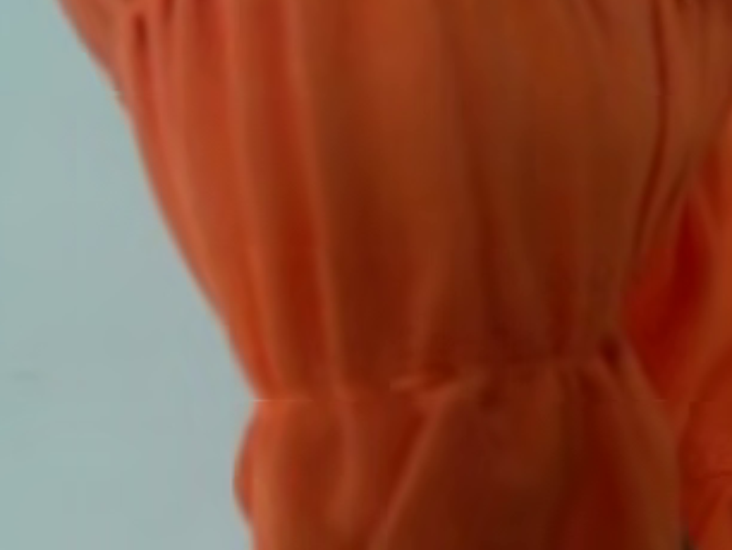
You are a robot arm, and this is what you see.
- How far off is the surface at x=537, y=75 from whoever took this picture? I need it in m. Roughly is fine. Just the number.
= 0.07
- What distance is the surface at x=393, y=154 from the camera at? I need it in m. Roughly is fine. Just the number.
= 0.07
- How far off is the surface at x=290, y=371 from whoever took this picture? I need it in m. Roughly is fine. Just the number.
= 0.07
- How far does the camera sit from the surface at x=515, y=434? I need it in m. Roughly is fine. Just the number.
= 0.07
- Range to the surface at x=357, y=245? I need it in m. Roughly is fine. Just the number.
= 0.07
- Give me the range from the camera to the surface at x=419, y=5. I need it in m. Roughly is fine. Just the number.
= 0.07
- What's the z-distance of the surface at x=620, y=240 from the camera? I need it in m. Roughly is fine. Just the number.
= 0.07
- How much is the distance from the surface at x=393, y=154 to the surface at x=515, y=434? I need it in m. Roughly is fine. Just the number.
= 0.02
